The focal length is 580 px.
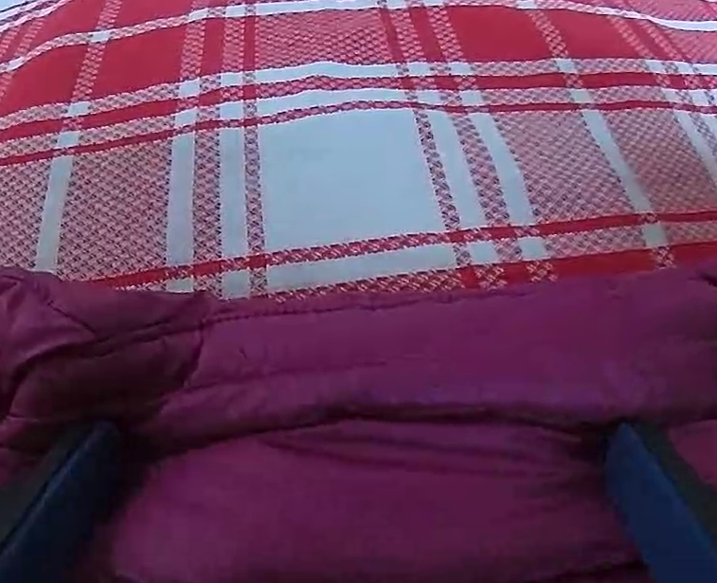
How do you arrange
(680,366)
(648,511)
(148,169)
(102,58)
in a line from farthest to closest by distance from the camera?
(102,58), (148,169), (680,366), (648,511)

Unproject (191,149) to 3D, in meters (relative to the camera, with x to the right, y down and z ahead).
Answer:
(-0.046, -0.038, 0.152)

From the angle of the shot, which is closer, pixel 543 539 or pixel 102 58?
pixel 543 539

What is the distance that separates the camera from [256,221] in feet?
0.456

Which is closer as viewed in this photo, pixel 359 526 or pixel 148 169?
pixel 359 526

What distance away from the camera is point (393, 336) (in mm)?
106

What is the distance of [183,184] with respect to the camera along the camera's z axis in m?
0.145

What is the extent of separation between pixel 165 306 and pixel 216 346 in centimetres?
1.3

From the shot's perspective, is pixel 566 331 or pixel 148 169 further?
pixel 148 169

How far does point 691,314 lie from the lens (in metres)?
0.114

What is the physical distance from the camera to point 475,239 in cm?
13.8

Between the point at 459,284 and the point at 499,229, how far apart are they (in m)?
0.020

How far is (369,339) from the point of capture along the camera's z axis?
106 mm

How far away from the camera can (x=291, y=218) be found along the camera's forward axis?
140 mm

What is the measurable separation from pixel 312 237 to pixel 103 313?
5.3 cm

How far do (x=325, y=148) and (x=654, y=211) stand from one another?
0.303 feet

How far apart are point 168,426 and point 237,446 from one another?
0.045ft

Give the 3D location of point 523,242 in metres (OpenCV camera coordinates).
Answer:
(0.040, -0.012, 0.138)

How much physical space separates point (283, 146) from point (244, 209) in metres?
0.023

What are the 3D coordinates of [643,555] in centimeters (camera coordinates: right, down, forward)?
(4.8, 4.6, 8.5)

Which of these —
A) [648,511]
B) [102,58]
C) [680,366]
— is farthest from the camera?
[102,58]

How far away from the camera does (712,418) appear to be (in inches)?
4.19

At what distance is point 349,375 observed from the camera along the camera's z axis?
0.335 feet
